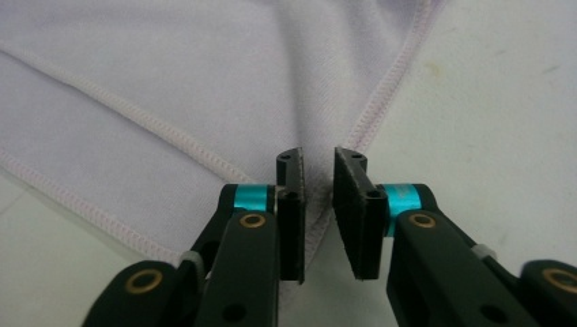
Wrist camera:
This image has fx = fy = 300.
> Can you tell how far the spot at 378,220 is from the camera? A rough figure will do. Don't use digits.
seven centimetres
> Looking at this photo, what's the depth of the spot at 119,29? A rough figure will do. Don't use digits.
eighteen centimetres
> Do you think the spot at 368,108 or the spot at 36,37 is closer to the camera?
the spot at 368,108
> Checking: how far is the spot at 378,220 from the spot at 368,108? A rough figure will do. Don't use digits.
seven centimetres
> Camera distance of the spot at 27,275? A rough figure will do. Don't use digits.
eleven centimetres
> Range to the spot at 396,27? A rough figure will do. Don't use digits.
sixteen centimetres
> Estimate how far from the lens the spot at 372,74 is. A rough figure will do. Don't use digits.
fifteen centimetres
